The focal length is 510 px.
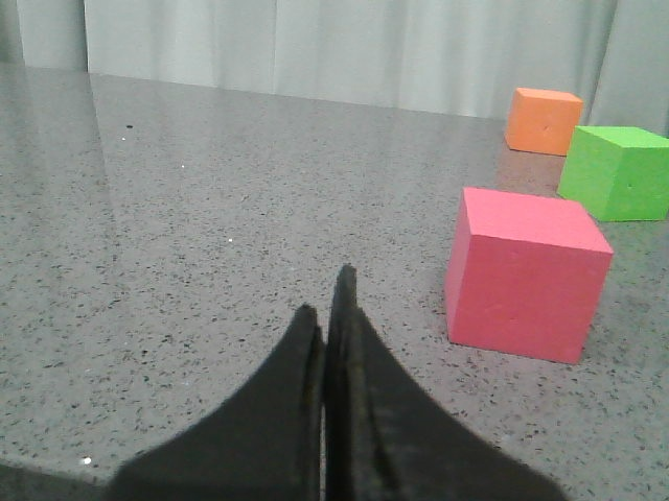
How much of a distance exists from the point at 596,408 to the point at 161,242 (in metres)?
0.251

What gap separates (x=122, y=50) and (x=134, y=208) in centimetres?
50.9

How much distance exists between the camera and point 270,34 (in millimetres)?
727

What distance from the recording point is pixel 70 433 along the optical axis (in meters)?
0.186

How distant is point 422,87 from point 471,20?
10.5 centimetres

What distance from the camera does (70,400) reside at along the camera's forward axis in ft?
0.656

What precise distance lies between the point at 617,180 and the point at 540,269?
213mm

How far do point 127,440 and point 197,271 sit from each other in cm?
11.9

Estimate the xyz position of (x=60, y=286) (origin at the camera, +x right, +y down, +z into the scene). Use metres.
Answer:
(-0.143, 0.031, 0.269)

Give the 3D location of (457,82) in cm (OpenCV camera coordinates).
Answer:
(17.1, -20.3, 72.1)

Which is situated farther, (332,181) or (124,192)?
(332,181)

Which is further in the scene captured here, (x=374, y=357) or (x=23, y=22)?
(x=23, y=22)

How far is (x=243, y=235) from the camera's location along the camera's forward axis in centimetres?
33.9

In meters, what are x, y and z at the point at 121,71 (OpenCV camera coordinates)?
(-0.325, -0.237, 0.785)

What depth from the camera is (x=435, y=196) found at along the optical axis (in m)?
0.431

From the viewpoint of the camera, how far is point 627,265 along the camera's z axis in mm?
342

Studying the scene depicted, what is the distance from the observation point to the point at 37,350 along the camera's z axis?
224mm

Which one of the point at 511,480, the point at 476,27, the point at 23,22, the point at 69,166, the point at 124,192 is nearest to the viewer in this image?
the point at 511,480

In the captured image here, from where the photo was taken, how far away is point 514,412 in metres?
0.212

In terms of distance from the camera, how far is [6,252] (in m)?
0.297

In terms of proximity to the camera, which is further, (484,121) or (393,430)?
(484,121)

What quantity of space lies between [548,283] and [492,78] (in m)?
0.547

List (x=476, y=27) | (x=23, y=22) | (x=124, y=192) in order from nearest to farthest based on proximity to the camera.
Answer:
(x=124, y=192) < (x=476, y=27) < (x=23, y=22)
